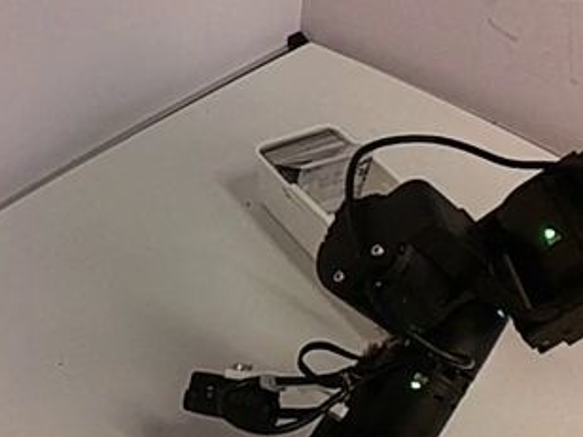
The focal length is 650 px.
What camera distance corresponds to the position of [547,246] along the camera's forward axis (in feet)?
1.010

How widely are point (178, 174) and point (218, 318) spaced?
0.654 ft

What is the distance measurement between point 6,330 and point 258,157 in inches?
10.84

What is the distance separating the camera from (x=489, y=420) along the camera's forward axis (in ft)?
1.561

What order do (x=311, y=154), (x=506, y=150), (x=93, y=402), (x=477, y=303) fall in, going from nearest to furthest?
(x=477, y=303) → (x=93, y=402) → (x=311, y=154) → (x=506, y=150)

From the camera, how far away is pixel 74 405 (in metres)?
0.452

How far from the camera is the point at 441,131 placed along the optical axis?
78.1cm

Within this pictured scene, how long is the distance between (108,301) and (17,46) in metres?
0.261

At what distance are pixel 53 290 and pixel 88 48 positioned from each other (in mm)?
265

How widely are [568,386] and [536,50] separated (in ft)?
1.451

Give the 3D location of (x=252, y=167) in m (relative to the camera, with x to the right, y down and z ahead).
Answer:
(-0.041, -0.055, 0.691)

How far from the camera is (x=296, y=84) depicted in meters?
0.835

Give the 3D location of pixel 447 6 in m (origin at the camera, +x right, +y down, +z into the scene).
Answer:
(0.209, -0.279, 0.809)

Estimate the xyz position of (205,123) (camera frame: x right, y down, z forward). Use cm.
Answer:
(-10.0, -11.1, 74.7)

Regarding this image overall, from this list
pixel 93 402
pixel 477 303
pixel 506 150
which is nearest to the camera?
pixel 477 303

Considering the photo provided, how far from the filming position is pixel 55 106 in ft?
2.106

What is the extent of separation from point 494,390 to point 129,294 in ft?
1.043

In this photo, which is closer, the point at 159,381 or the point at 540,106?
the point at 159,381

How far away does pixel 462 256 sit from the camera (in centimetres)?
29.5

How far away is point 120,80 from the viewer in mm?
702

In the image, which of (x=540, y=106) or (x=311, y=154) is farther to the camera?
(x=540, y=106)

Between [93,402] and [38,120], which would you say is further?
[38,120]

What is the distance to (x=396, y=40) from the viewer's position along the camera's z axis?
88.6 cm
